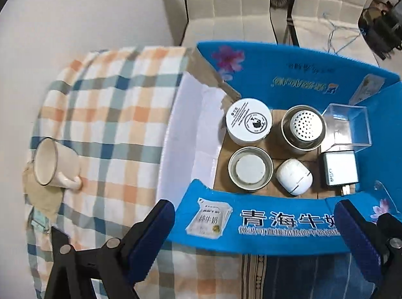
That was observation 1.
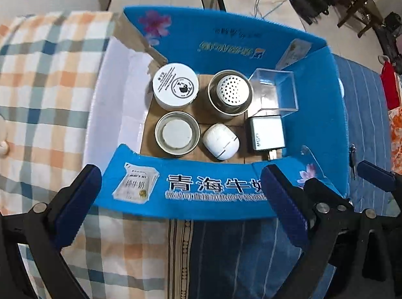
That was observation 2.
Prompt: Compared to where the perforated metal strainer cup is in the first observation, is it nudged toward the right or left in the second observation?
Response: Left.

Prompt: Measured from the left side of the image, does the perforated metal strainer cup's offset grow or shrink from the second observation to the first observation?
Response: Grow.

